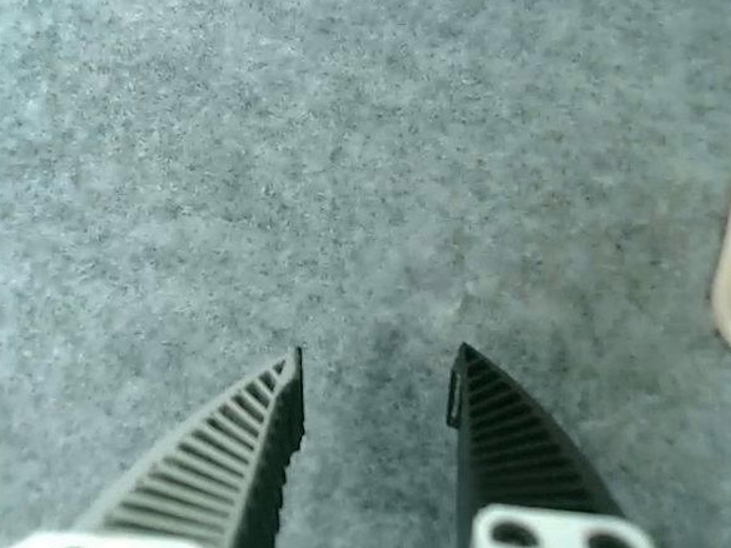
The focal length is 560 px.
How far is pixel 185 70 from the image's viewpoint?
0.186 m

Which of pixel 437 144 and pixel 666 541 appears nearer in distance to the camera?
pixel 666 541

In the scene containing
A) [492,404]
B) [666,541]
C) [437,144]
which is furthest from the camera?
[437,144]

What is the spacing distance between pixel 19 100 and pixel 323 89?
9.9 cm

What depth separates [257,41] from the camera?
0.616 ft

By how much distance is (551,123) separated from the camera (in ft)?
0.584

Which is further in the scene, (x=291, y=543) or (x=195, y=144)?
(x=195, y=144)

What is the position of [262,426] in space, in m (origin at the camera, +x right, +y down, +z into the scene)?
(-0.018, 0.027, 0.101)

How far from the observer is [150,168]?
0.177m

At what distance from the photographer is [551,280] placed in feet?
0.541

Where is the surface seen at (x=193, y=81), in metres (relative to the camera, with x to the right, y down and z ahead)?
(-0.056, -0.062, 0.184)

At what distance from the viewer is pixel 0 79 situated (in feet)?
0.611

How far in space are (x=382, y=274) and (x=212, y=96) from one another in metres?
0.081

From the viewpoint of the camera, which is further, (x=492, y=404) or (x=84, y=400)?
(x=84, y=400)

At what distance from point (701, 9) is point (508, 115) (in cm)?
7.7

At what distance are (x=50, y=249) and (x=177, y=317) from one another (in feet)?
0.147

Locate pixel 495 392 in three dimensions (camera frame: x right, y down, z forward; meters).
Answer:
(0.025, 0.023, 0.111)

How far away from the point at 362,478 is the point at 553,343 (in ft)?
0.214

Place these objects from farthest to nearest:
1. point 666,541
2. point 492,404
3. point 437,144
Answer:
point 437,144 → point 666,541 → point 492,404

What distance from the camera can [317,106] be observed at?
181 mm

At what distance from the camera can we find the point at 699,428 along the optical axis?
154 millimetres

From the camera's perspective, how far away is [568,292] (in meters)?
0.164

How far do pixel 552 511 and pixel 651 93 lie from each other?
149 millimetres
